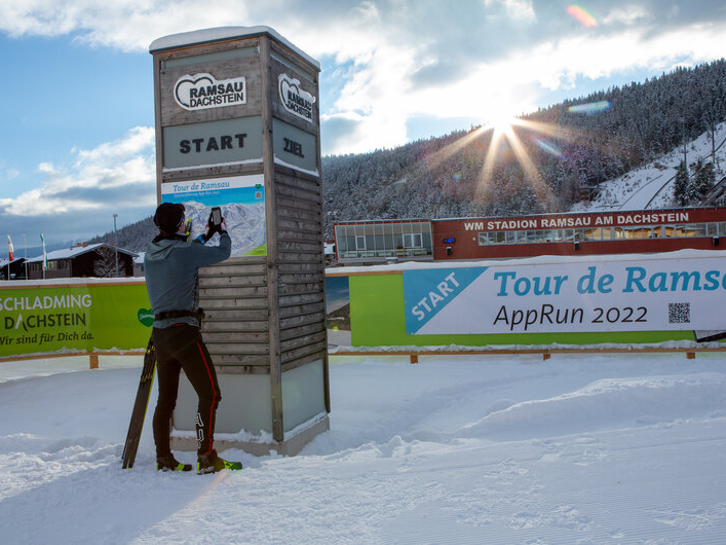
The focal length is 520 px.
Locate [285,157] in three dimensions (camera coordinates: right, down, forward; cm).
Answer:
(-78, -116, 528)

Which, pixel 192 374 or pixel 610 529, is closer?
pixel 610 529

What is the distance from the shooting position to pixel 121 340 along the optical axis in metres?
10.5

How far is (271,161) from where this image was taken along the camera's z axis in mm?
4991

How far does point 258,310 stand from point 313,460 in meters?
1.55

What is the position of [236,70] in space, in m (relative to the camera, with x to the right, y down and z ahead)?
(-1.22, -1.95, 5.08)

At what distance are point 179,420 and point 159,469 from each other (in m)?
1.13

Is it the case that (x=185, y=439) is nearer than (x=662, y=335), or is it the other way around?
(x=185, y=439)

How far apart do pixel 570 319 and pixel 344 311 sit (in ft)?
13.5

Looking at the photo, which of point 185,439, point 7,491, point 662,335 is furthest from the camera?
point 662,335

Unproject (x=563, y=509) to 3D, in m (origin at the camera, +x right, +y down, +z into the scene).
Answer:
(1.11, 1.32, 2.86)

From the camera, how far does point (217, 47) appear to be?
16.9 feet

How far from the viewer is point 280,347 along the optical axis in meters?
5.04

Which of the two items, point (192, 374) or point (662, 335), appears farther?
point (662, 335)

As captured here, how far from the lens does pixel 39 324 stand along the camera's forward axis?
400 inches

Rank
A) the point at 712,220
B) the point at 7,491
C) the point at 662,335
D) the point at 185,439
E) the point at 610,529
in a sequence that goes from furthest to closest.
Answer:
the point at 712,220, the point at 662,335, the point at 185,439, the point at 7,491, the point at 610,529

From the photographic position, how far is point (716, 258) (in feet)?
28.1

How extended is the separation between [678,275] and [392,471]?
287 inches

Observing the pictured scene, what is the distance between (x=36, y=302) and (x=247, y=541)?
30.5 ft

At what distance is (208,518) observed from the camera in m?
3.14

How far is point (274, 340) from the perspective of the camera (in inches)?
196

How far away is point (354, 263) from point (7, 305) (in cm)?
4350

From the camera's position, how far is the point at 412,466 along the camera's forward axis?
385 centimetres
